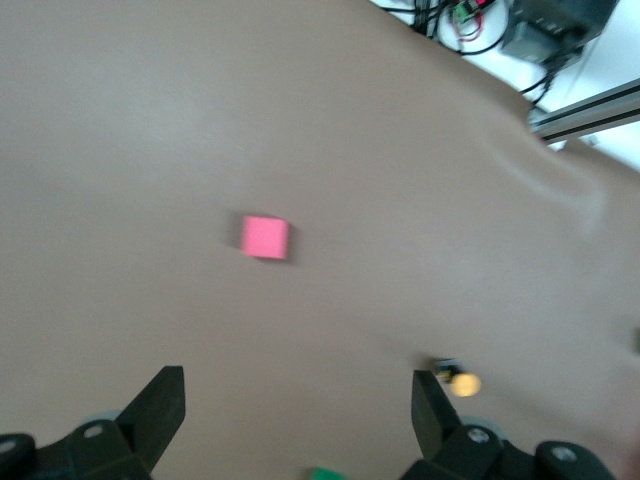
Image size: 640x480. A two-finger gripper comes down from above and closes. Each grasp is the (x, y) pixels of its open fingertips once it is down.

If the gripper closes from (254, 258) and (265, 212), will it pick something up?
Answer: Yes

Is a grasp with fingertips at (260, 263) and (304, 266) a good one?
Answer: No

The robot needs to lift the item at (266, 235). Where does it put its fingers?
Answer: [[240, 234], [289, 238]]

